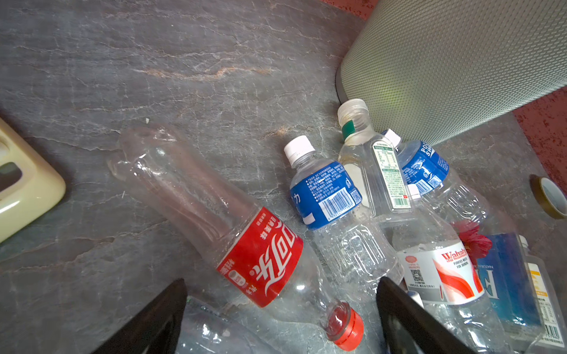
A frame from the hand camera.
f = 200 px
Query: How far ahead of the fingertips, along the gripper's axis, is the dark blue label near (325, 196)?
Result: 0.096 metres
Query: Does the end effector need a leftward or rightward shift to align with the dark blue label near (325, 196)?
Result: Right
